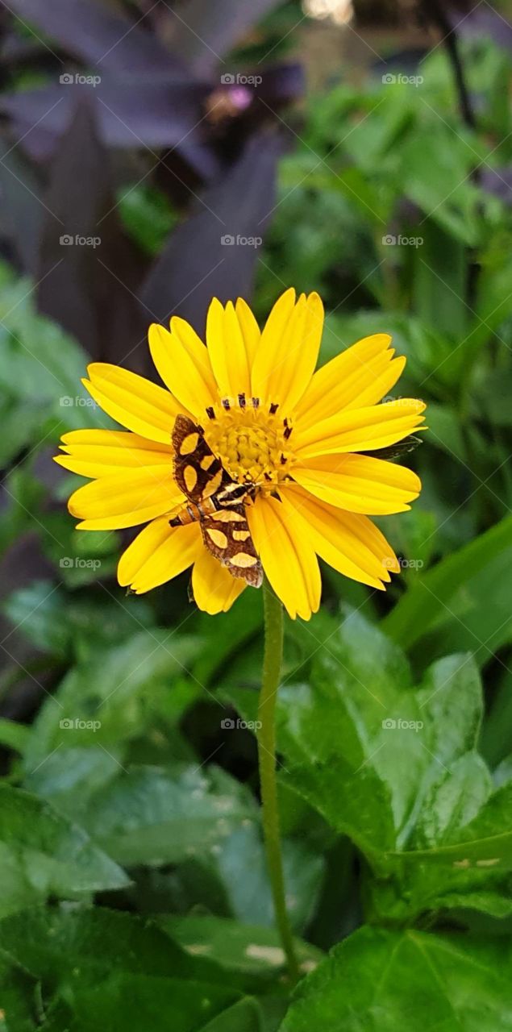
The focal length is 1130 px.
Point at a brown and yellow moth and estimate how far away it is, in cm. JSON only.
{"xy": [214, 503], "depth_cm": 8.8}
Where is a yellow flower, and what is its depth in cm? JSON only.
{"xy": [254, 450], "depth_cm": 9.6}
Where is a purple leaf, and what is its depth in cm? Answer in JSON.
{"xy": [87, 250], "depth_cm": 19.9}
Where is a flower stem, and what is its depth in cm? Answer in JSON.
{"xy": [271, 769], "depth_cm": 10.0}
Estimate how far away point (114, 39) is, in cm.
24.0
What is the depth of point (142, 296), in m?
0.197
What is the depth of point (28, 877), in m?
0.111
